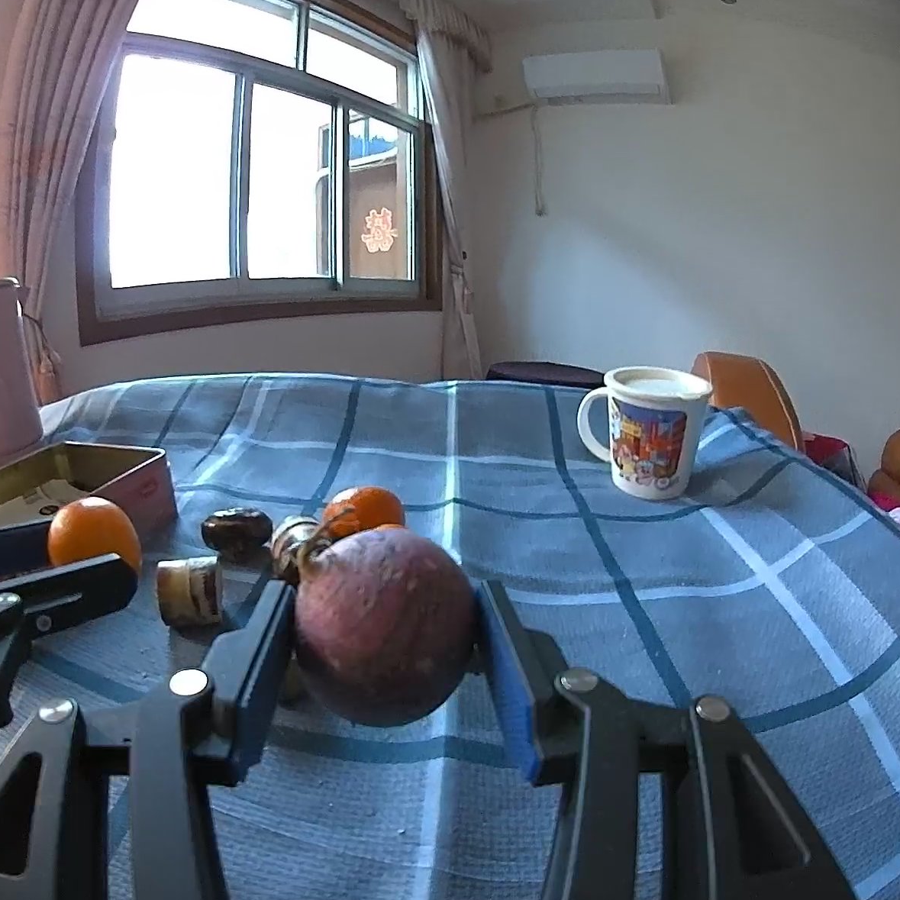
- Is the round purple radish located at (385, 613) small enough across to fit a 4 inches opening? Return a boolean.
- True
- What is the depth value of the round purple radish located at (385, 613)?
- Approximately 3.7 inches
- Work out how far the round purple radish located at (385, 613) is from the printed white mug located at (656, 407).
- Approximately 12.4 inches
